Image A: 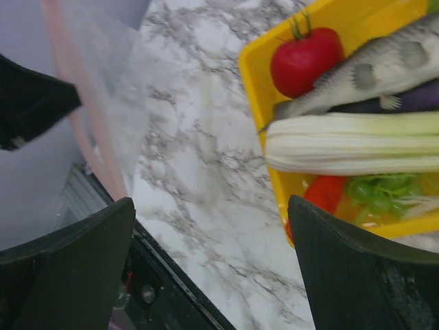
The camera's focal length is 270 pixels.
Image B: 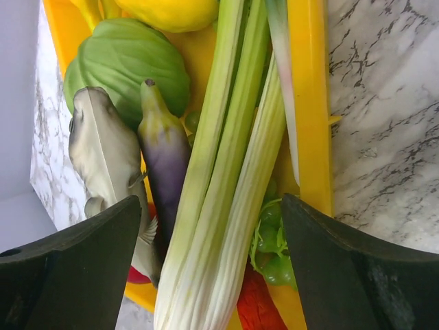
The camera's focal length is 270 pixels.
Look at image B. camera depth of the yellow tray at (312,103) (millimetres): 119
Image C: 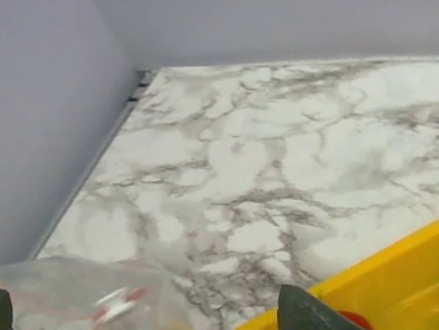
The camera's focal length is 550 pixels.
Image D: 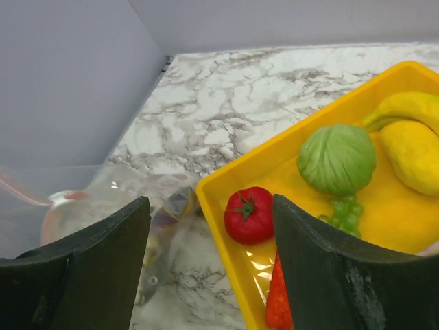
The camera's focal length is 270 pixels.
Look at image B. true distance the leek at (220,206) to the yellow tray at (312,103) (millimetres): 79
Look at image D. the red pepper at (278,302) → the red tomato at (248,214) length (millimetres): 109
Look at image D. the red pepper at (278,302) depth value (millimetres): 310
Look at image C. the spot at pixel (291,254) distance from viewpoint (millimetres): 512
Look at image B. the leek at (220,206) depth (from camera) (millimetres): 163
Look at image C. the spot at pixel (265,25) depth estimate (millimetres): 689
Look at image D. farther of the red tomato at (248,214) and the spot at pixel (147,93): spot at pixel (147,93)
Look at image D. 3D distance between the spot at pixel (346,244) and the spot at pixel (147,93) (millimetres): 756
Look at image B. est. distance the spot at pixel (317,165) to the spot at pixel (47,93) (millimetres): 479
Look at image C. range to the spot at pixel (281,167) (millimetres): 591
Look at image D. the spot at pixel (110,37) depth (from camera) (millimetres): 658
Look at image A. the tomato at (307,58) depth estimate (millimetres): 268
